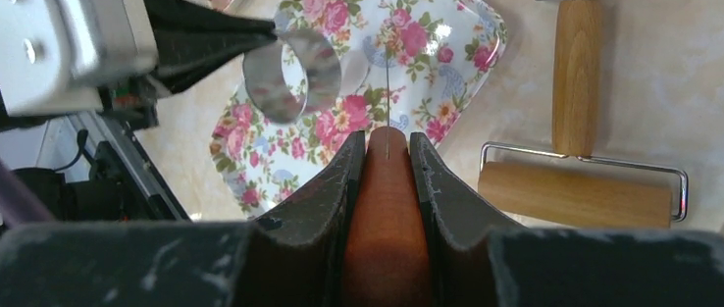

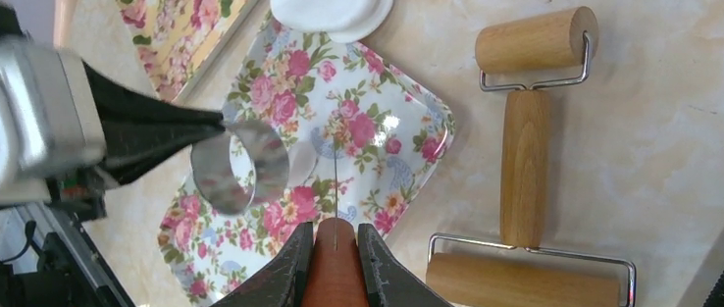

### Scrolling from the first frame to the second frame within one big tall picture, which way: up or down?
up

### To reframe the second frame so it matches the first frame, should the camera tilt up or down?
down

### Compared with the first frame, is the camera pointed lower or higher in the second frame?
higher

